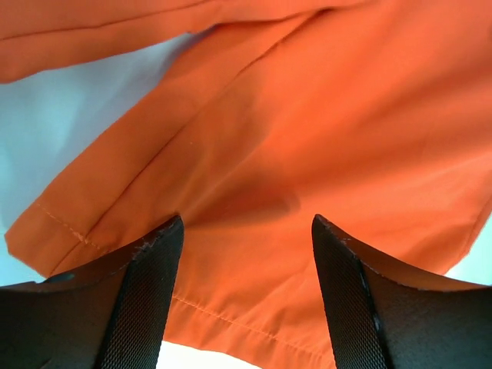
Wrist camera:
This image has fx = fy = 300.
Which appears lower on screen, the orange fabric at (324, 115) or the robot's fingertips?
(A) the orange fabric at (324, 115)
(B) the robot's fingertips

(B)

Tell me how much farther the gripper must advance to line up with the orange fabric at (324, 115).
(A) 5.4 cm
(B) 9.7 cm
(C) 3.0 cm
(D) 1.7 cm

(A)

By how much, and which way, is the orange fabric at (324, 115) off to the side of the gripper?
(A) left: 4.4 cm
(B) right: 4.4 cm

(B)

